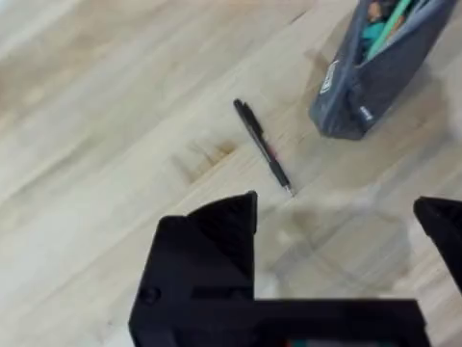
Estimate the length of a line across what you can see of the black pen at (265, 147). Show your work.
Actual size ~ 14.0 cm
Endpoints: (237, 99), (293, 195)
Apparent size = sqrt((293 - 237)**2 + (195 - 99)**2) = 111 px
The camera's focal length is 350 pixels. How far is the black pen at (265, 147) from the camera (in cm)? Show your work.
Depth = focal length * actual size / apparent size = 350 * 14.0 / 111 = 44.1 cm
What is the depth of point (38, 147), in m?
0.46
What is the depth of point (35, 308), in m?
0.43
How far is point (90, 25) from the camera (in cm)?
48.5
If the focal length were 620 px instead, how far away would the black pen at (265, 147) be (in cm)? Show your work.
Depth = focal length * actual size / apparent size = 620 * 14.0 / 111 = 78.2 cm
